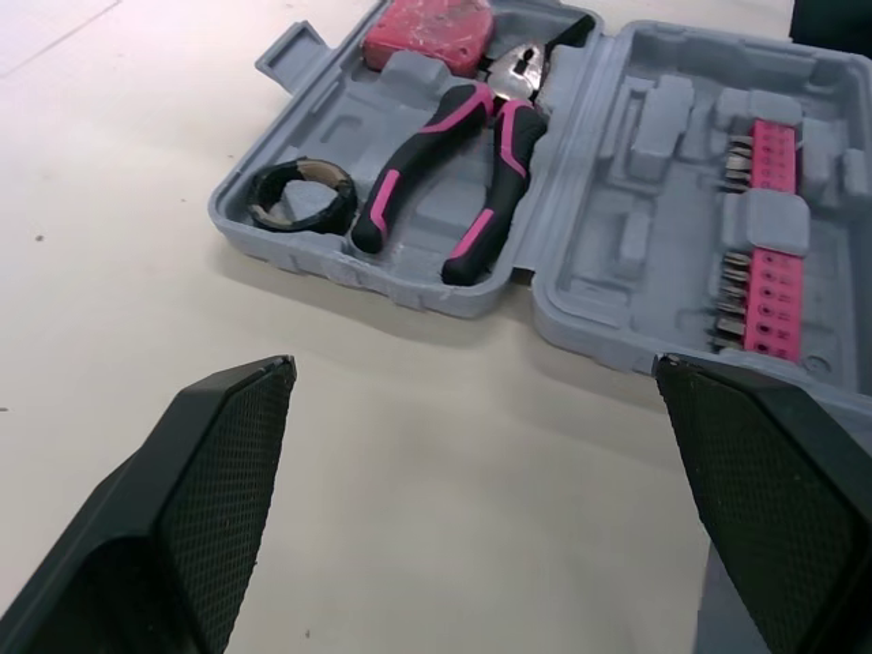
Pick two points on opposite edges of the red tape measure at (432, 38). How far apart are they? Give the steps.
Physical size ≈ 6.5 cm
Endpoints: (364, 38), (489, 38)
Apparent size = 489 - 364 = 125 px
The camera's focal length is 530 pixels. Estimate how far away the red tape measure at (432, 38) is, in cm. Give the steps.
Distance = focal length × physical size / apparent size = 530 × 6.5 / 125 = 27.6 cm
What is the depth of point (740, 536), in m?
0.074
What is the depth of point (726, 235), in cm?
19.5
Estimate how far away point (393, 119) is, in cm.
25.0
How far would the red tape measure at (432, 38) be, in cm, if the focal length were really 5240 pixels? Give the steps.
Distance = focal length × physical size / apparent size = 5240 × 6.5 / 125 = 272.5 cm
